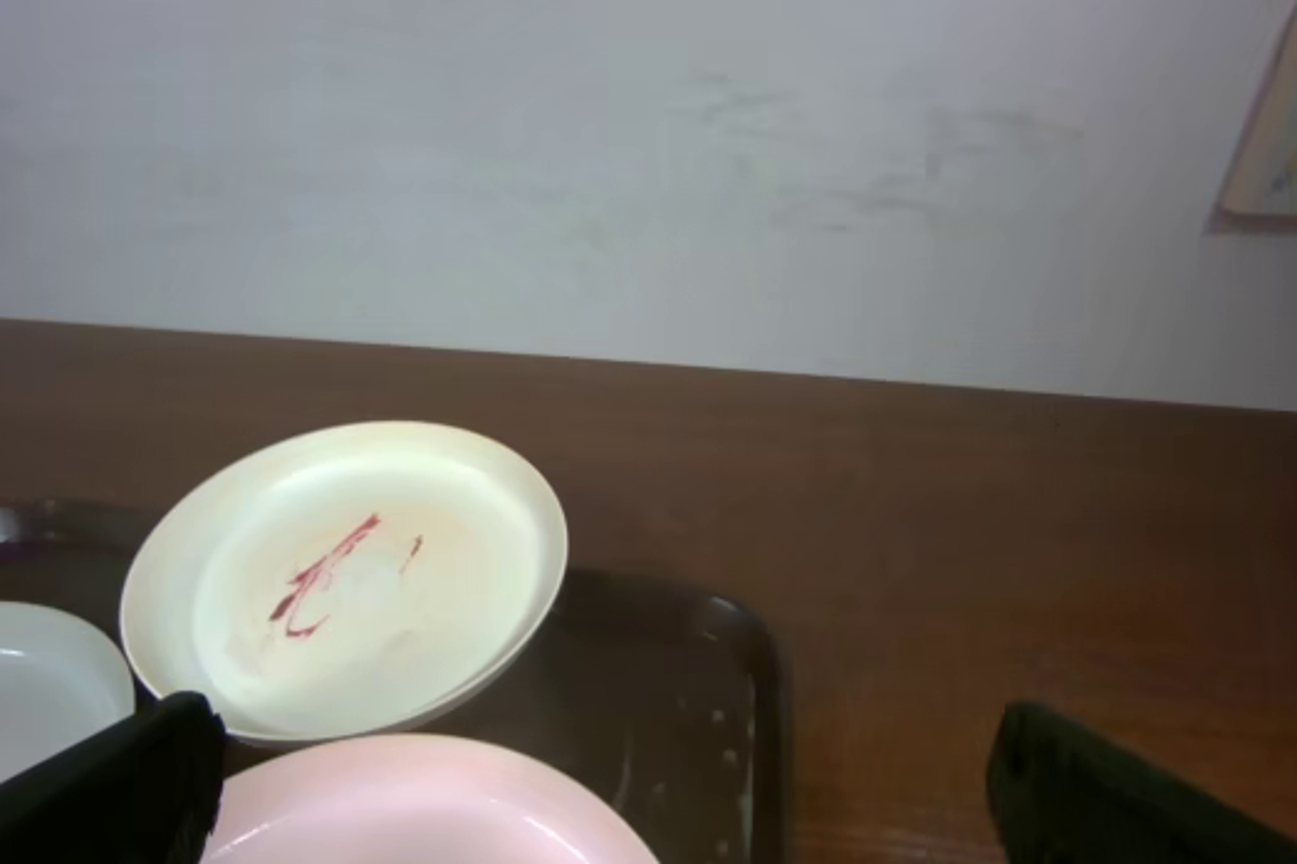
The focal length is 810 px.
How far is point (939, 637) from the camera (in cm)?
36.3
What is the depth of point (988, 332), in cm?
59.6
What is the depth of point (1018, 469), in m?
0.502
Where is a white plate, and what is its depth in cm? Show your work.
Location: (350, 575)
Edge pixels: (122, 623), (562, 541)
Size in pixels = sqrt((562 - 122)^2 + (623 - 541)^2) = 448 px
Real size: about 18.3 cm
Depth = focal length * real size / size in pixels = 810 * 18.3 / 448 = 33.1 cm
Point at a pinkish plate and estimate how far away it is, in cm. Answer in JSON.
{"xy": [439, 818], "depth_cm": 26.2}
